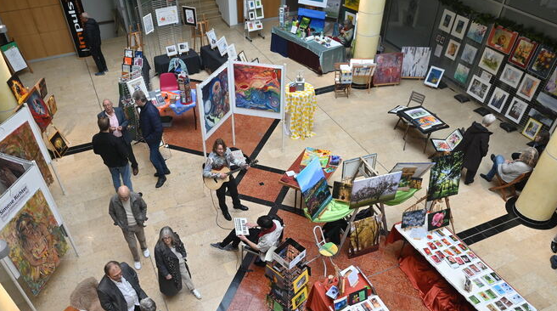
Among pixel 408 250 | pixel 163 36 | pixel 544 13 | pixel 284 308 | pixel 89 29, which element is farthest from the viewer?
pixel 163 36

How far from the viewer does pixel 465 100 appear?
11.3 meters

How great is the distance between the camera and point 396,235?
6.71m

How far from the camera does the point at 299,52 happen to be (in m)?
12.8

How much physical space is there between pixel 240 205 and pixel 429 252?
3.40 m

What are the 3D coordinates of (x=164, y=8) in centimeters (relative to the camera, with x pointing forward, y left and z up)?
(1155, 323, 417)

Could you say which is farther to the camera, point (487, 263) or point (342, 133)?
point (342, 133)

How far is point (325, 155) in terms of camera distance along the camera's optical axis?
795 centimetres

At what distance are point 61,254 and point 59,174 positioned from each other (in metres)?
2.58

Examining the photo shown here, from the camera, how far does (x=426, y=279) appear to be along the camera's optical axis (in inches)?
251

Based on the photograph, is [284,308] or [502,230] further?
[502,230]

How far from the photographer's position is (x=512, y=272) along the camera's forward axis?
680 cm

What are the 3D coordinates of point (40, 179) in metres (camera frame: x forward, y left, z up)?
(5.83, 3.41, -0.35)

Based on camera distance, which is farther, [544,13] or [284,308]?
[544,13]

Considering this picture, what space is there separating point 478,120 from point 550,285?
504 centimetres

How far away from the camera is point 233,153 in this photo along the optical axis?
7383mm

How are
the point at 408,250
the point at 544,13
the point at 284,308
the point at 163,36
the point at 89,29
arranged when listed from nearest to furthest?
the point at 284,308 → the point at 408,250 → the point at 544,13 → the point at 89,29 → the point at 163,36

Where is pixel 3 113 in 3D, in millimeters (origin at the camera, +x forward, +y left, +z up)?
(7829, 5279, 808)

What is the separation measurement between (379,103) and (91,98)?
7777mm

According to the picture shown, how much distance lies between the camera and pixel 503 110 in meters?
10.6

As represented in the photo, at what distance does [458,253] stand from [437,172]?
126 centimetres

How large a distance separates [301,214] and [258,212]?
82 cm

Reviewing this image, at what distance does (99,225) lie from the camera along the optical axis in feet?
24.2
